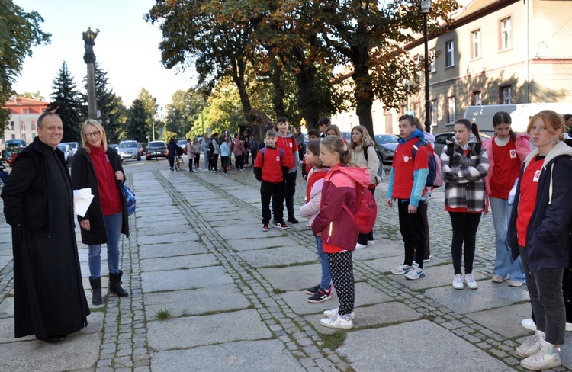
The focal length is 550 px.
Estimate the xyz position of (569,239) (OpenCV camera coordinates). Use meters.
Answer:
(1.90, 0.36, 3.65)

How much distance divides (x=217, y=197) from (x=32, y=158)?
10.2 m

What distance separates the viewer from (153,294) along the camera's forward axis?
5742mm

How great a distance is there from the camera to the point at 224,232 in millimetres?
9234

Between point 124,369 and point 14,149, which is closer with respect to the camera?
point 124,369

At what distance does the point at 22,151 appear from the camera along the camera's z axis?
4.30 meters

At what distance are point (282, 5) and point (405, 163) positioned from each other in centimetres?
1374

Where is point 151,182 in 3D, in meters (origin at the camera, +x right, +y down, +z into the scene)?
(-5.01, -0.13, 20.31)

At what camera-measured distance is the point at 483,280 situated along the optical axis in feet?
19.3

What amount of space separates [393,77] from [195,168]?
11.2m

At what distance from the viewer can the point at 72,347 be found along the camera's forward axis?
429 cm

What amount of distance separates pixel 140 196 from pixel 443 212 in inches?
340

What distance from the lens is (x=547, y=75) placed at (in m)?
27.1

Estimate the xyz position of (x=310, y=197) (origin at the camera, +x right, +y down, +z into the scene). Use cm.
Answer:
(23, 11, 525)

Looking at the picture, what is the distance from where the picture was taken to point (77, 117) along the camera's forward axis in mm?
64875

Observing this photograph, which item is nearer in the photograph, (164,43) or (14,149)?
(164,43)

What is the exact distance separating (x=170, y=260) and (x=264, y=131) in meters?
24.5

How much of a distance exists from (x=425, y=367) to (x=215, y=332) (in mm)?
1743

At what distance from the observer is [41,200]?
14.4 feet

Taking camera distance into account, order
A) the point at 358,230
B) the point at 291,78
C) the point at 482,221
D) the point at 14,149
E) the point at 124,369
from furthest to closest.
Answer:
the point at 14,149 → the point at 291,78 → the point at 482,221 → the point at 358,230 → the point at 124,369

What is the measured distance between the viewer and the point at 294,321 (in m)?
4.81

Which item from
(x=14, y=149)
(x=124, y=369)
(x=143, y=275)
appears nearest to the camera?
(x=124, y=369)
